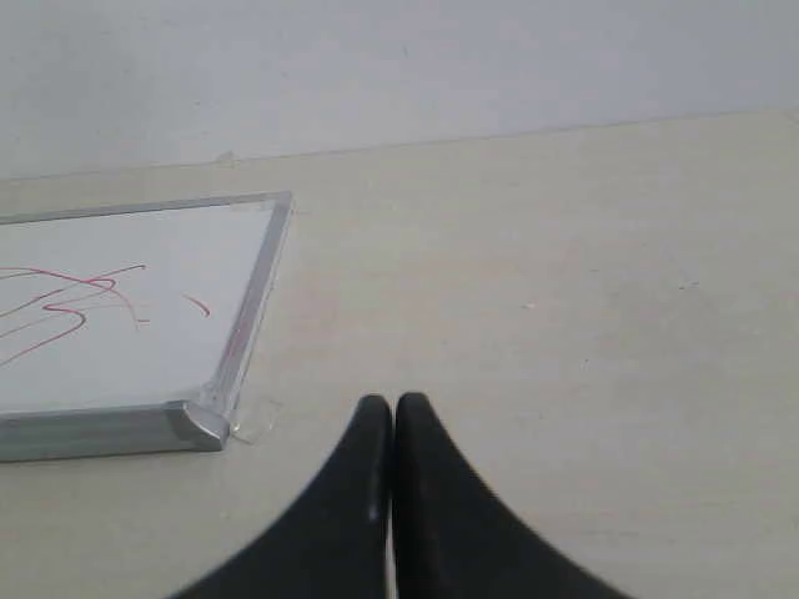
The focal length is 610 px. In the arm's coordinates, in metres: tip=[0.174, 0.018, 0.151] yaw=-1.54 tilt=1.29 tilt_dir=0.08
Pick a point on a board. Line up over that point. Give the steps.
Board: at (151, 336)
Spot straight below the gripper: below the image
Gap right in the image ≈ -0.197 m
Gap up in the image ≈ 0.249 m
Image right, in the arm's axes = (cos(yaw), sin(yaw)) = (cos(-1.54), sin(-1.54)) = (0.031, -1.000)
Image up, in the arm's axes = (-sin(yaw), cos(yaw)) = (1.000, 0.031)
Move = gap right · image right + gap up · image up = -0.197 · (0.031, -1.000) + 0.249 · (1.000, 0.031) = (0.243, 0.205) m
New position = tip + move = (0.174, 0.018) + (0.243, 0.205) = (0.417, 0.223) m
Distance to move = √(0.243² + 0.205²) = 0.318 m
Lined up before the move (within 0.02 m)? 0.318 ≥ 0.02, so no
